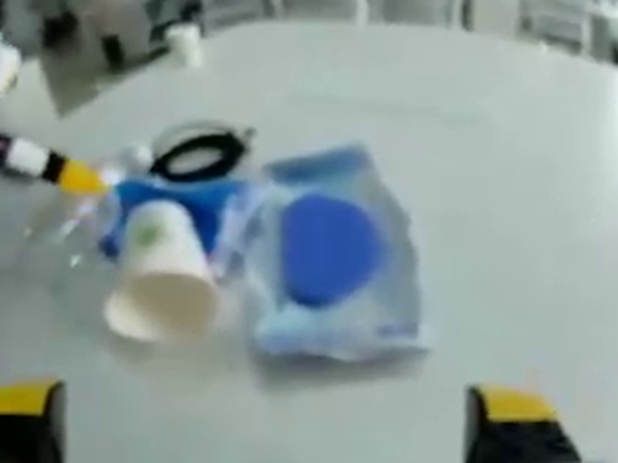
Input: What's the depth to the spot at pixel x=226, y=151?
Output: 41.3 centimetres.
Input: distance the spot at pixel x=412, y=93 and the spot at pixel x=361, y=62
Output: 16.5 centimetres.
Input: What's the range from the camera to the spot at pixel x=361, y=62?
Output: 63.9 centimetres.
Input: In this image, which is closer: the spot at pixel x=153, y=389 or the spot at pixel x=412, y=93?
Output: The spot at pixel x=153, y=389.
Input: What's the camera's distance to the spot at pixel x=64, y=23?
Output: 373.2 centimetres.
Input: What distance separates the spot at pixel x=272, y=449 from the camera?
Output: 18.1 centimetres.
